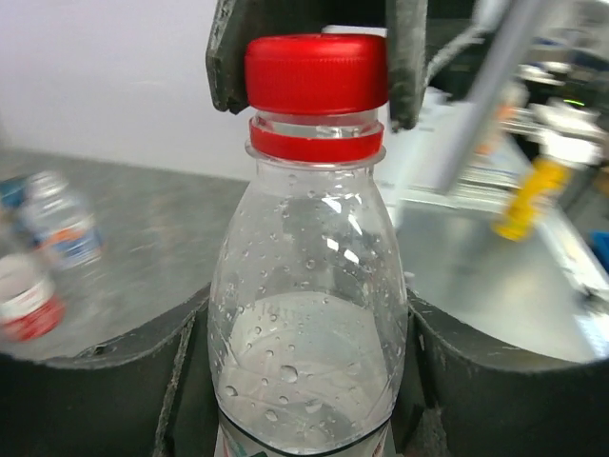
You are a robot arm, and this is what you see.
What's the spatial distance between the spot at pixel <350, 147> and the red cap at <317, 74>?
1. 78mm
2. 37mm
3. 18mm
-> 3. 18mm
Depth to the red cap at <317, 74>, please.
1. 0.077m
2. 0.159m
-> 1. 0.077m
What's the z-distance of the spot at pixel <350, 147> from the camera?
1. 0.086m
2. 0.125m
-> 1. 0.086m
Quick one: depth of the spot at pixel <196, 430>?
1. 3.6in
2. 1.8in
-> 1. 3.6in
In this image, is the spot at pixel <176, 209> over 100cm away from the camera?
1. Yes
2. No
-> 2. No
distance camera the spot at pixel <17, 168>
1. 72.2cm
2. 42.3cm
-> 1. 72.2cm
